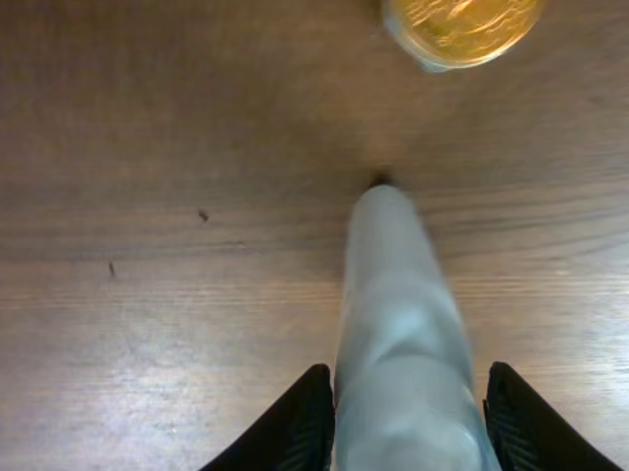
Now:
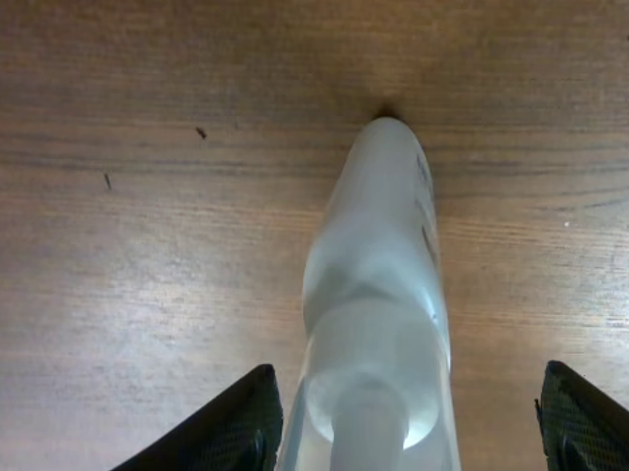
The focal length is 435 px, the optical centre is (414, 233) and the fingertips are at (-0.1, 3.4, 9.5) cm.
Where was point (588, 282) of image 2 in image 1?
[590, 329]
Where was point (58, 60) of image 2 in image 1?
[67, 161]
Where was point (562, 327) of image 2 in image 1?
[571, 378]
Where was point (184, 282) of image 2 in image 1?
[186, 364]
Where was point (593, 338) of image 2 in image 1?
[604, 386]
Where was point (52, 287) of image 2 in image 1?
[50, 383]
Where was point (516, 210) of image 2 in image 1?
[509, 263]
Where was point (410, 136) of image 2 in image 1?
[407, 202]
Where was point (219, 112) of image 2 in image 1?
[219, 195]
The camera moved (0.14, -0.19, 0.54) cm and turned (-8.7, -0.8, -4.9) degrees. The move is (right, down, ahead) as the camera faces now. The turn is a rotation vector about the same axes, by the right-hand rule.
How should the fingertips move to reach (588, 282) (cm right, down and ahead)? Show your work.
Same point in image 1: (590, 329)
Lens distortion: small
Without the rotation = (590, 329) rotated by (8.7, 0.8, 4.9) degrees = (587, 276)
Shift in y = 276 - 282 = -6 px, too small to triangulate
Estimated depth: about 20.2 cm
Right of the camera = (x - centre x) * depth / focal length = (588 - 414) * 20.2 / 435 = 8.1 cm
Down from the camera = (y - centre y) * depth / focal length = (282 - 233) * 20.2 / 435 = 2.3 cm
Offset = (right, down, depth) - fingertips = (8.1, 2.3, 20.2) - (-0.1, 3.4, 9.5) = (8.2, -1.1, 10.7) cm
Is that point where the fingertips would close? no
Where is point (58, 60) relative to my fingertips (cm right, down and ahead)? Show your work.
Same point in image 1: (67, 161)
Lens distortion: small
Without the rotation = (67, 161) rotated by (8.7, 0.8, 4.9) degrees = (73, 61)
Shift in x = 73 - 58 = 15 px
Pixels from centre = 73 - 414 = -341 px
Depth = (focal length * move right - pixels from centre * move ahead) / shift = (435 * 0.14 - (-341) * 0.54) / 15 = (60.9 - (-184.14)) / 15 = 245.04 / 15 = 16.3 cm
Right of the camera: about -13.5 cm
Down from the camera: about -6.6 cm
Offset = (right, down, depth) - fingertips = (-13.5, -6.6, 16.3) - (-0.1, 3.4, 9.5) = (-13.4, -10.0, 6.8) cm
Is that point where the fingertips would close? no
